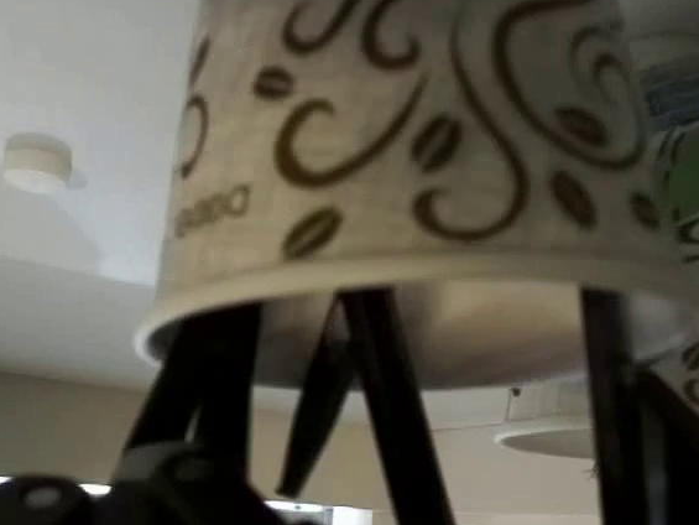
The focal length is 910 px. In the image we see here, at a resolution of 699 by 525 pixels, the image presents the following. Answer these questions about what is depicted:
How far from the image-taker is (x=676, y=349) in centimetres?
16.5

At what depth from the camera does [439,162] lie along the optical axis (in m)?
0.116

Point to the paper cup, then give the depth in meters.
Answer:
(422, 113), 0.119 meters

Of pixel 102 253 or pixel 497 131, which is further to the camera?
pixel 102 253

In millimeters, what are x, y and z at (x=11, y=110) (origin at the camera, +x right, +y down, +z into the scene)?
(-128, -57, 336)

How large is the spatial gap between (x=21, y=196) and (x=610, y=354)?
33.7cm

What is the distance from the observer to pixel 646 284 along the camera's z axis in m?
0.119

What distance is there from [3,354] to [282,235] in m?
0.776

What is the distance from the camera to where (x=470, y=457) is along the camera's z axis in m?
1.079

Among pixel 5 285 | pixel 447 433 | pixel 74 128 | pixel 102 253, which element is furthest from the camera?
pixel 447 433

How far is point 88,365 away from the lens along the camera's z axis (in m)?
0.856

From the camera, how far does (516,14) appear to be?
0.416ft

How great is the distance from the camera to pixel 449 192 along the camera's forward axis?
0.375ft

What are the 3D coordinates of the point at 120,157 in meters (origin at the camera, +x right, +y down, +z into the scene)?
(-0.096, -0.044, 0.377)

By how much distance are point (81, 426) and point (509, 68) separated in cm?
90.4

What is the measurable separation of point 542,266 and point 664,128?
6.73 inches

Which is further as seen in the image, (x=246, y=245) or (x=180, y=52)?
(x=180, y=52)

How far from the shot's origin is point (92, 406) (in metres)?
0.957
